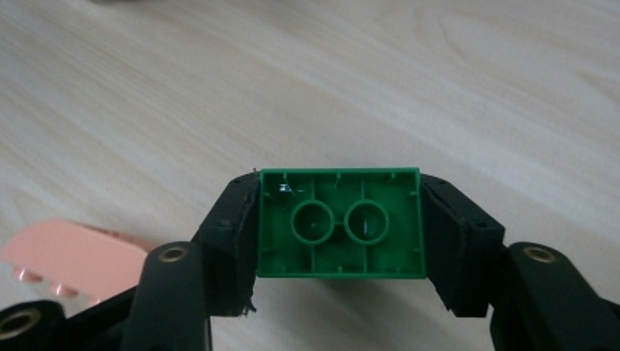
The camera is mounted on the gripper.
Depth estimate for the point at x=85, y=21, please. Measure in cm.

around 18.7 centimetres

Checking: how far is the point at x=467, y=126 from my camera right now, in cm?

around 14.5 centimetres

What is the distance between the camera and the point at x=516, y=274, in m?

around 0.061 metres

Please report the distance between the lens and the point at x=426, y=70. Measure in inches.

around 6.2 inches

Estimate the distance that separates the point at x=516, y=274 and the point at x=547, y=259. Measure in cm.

around 0.9 centimetres

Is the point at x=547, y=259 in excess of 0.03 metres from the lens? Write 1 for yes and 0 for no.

1

